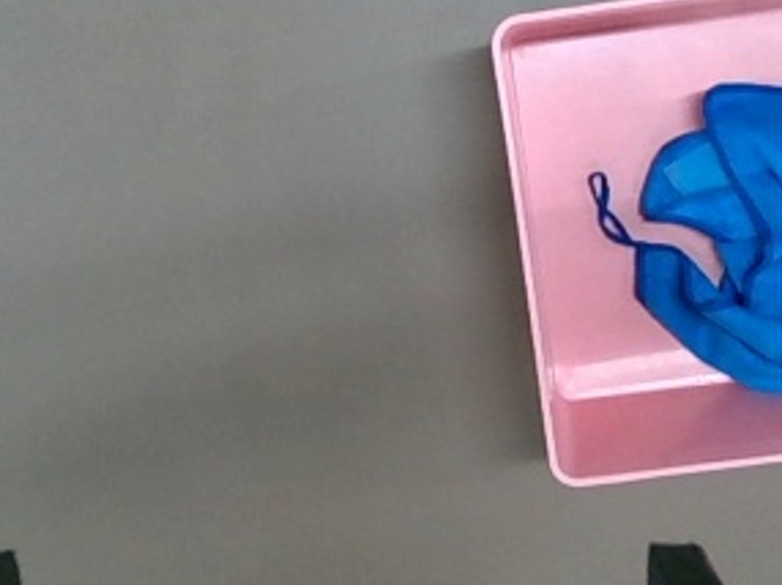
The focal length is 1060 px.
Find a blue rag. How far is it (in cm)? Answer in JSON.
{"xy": [761, 179], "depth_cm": 58.4}
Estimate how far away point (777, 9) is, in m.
0.601
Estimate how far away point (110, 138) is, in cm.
64.3
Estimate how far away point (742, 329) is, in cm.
59.3
